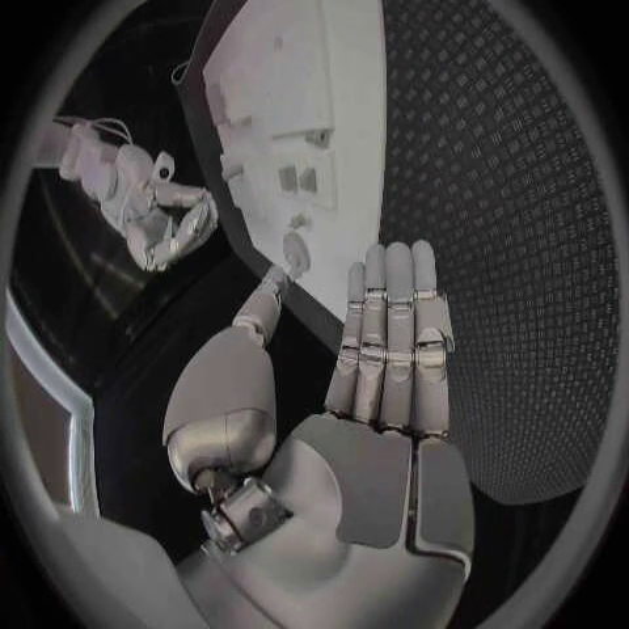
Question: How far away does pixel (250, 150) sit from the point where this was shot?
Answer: 22.9 centimetres

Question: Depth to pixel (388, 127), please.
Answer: 10.2 centimetres

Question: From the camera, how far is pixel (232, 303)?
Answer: 126.9 centimetres

